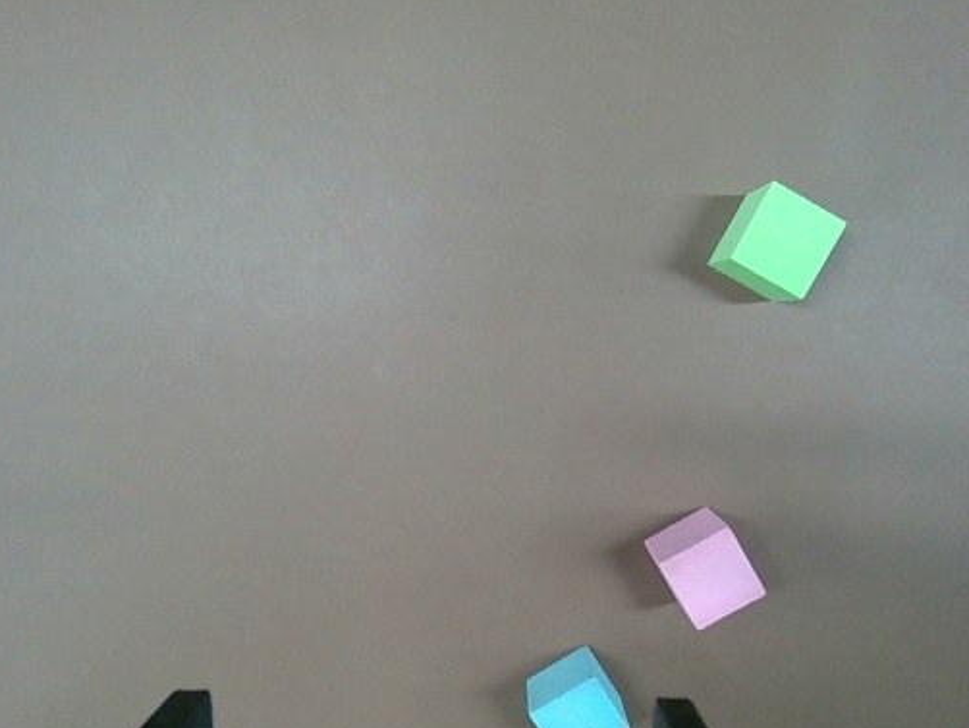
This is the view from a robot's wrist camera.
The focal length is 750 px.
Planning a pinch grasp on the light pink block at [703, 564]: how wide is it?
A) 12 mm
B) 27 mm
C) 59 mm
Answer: C
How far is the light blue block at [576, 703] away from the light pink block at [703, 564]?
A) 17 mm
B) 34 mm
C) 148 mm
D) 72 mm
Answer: C
